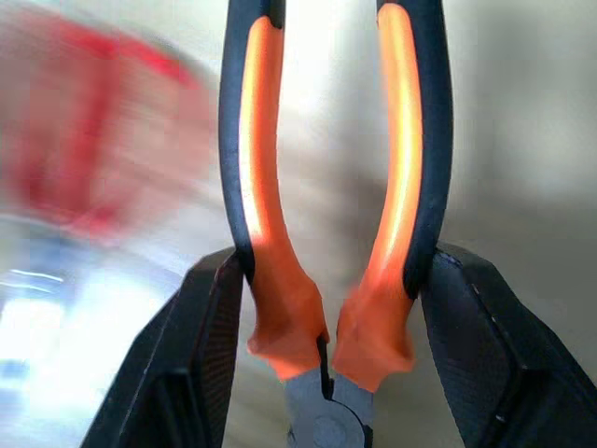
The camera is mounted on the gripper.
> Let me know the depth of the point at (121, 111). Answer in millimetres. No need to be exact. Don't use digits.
one hundred sixty-eight millimetres
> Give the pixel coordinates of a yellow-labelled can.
can't see any yellow-labelled can
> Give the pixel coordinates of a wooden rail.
not in view
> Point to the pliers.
(282, 280)
